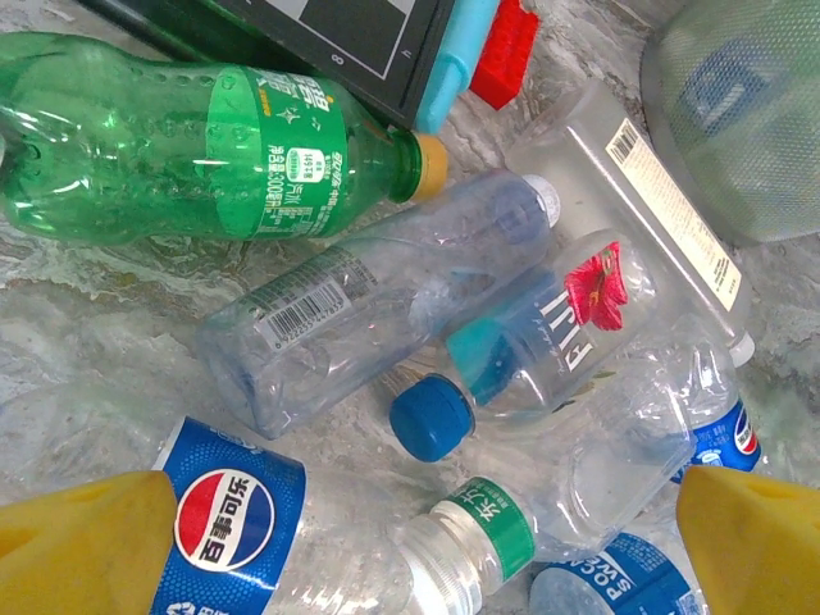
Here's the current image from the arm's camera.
If the gripper were directly over the yellow cap seen at <433, 154> but should be over the green bottle seen at <123, 147>, which way should it shift to correct the error, left or right?
A) right
B) left
-> B)
Sweeping upward from the bottom border of the picture, would the blue cap seen at <431, 415> be reached after the yellow cap seen at <433, 154>?
A) no
B) yes
-> A)
Viewed upside down, would the blue cap seen at <431, 415> look higher in the photo than the yellow cap seen at <433, 154>?
A) no
B) yes
-> B)
If the arm on the image's right takes whichever of the two is further right, which does it take, the blue cap seen at <431, 415> or the green bottle seen at <123, 147>?
A) the blue cap
B) the green bottle
-> A)
